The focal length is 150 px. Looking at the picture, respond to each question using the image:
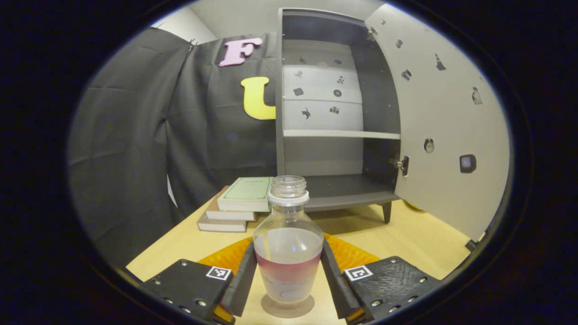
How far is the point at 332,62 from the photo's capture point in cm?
57.9

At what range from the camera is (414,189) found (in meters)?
0.292

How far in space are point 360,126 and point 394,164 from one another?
0.313 m

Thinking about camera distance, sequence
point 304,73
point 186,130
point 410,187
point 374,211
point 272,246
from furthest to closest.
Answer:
1. point 186,130
2. point 304,73
3. point 374,211
4. point 410,187
5. point 272,246

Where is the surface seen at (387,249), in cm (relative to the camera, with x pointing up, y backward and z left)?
(-29.3, -29.8, -29.5)

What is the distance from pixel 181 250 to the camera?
0.282 metres

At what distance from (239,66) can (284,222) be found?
106.2 cm

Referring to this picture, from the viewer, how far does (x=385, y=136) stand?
0.354m

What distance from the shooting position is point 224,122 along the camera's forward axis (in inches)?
29.64

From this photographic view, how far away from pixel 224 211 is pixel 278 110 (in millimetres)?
388

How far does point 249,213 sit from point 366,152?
551 mm

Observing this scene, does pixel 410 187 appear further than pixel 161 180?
No

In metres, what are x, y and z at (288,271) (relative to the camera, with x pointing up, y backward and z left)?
(-0.099, -0.089, 0.000)

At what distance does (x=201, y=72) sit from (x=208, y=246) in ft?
3.709

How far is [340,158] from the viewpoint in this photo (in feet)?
2.084

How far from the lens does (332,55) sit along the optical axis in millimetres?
569

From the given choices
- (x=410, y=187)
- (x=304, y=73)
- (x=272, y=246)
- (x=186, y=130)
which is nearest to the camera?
(x=272, y=246)

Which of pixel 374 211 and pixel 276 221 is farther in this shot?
pixel 374 211

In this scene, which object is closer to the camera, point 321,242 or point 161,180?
point 321,242

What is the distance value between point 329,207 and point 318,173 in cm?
28.6

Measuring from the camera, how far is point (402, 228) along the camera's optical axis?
0.379 m

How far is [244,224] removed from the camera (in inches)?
17.42

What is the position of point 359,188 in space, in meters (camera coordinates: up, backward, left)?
(-0.103, -0.465, -0.243)
